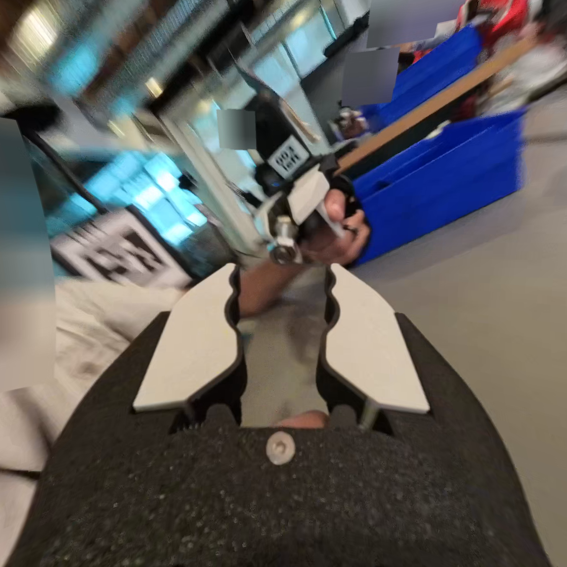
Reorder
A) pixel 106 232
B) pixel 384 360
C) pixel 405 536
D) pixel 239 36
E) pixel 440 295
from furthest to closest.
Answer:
pixel 239 36 → pixel 106 232 → pixel 440 295 → pixel 384 360 → pixel 405 536

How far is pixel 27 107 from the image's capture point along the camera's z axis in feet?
3.915

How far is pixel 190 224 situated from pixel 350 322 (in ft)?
16.956

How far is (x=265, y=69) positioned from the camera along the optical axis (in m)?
4.163

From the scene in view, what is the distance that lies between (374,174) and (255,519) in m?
0.587

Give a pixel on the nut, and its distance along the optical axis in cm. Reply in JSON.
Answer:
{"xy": [283, 253], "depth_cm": 14.6}

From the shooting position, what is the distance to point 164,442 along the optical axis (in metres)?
0.050

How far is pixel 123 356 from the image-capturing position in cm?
7.3

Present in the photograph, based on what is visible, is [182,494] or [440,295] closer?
[182,494]

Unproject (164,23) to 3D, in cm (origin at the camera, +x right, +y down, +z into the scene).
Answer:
(-120.6, -264.2, 241.4)

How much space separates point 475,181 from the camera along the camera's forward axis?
336 millimetres

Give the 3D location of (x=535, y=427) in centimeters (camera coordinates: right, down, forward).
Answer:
(15.1, 8.6, 14.2)

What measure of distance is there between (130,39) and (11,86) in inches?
55.81

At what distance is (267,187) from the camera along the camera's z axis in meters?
1.809

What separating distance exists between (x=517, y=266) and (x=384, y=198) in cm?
17.9

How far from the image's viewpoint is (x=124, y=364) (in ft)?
0.232

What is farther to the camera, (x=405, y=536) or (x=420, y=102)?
(x=420, y=102)

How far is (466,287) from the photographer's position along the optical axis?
0.254 meters
